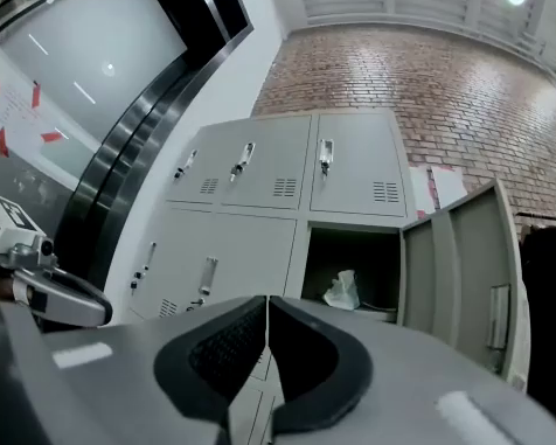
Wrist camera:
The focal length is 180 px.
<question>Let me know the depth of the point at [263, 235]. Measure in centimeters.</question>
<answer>Roughly 48.8 centimeters from the viewpoint.</answer>
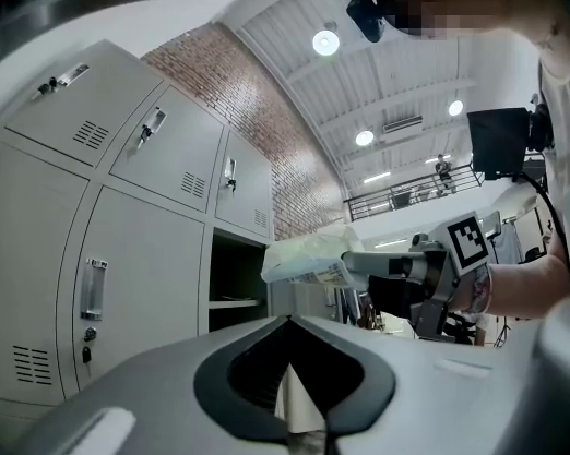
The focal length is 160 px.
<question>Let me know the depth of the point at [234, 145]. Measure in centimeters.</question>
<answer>Roughly 62.4 centimeters from the viewpoint.</answer>
